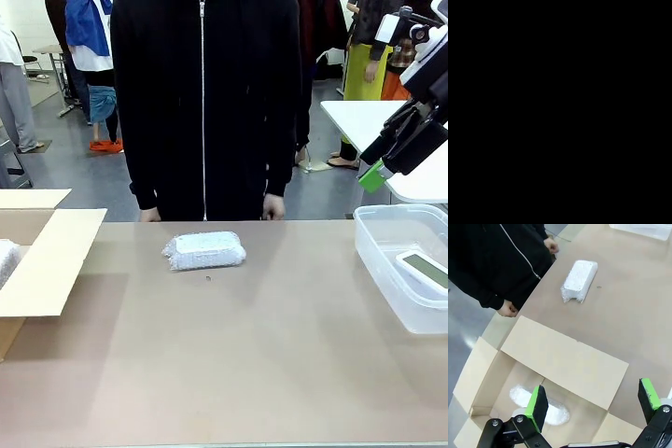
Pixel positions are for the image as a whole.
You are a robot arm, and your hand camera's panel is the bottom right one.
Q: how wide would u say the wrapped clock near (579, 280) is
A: 8.7 cm.
